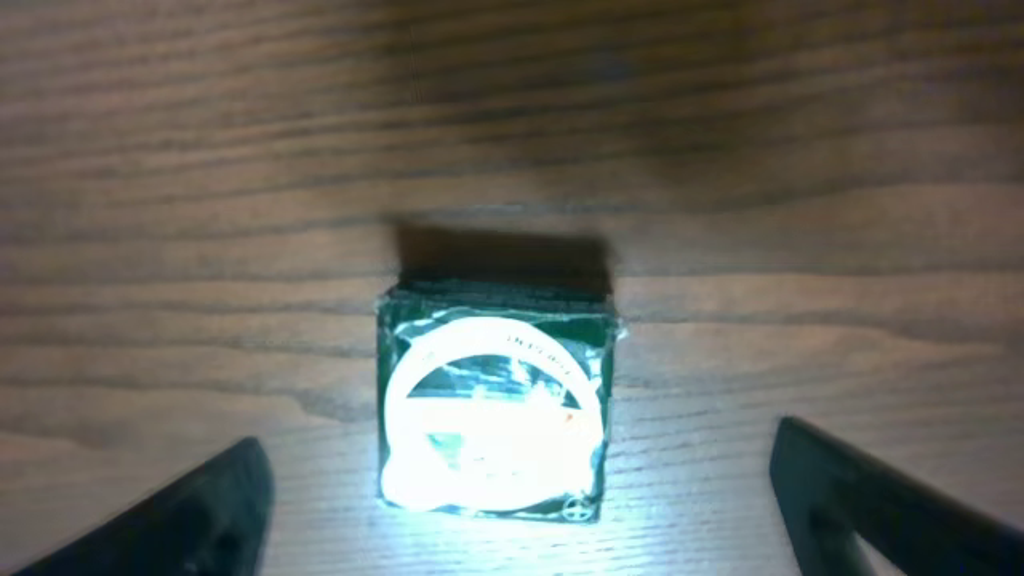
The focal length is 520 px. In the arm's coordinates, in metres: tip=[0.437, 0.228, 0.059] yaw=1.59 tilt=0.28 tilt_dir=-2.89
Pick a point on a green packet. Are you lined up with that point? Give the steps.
Green packet: at (492, 349)
Where the gripper would land: (517, 397)
Error right in the image ≈ -0.007 m
Error up in the image ≈ 0.013 m
Image right, in the arm's axes = (cos(yaw), sin(yaw)) = (cos(1.59), sin(1.59)) = (-0.019, 1.000)
Image up, in the arm's axes = (-sin(yaw), cos(yaw)) = (-1.000, -0.019)
Move = error right × image right + error up × image up = -0.007 × (-0.019, 1.000) + 0.013 × (-1.000, -0.019) = (-0.013, -0.007) m
Goal = tip + move = (0.437, 0.228) + (-0.013, -0.007) = (0.424, 0.221) m
Distance to move = √((-0.013)² + (-0.007)²) = 0.015 m
Lined up (within 0.02 m)? 0.015 < 0.02, so yes
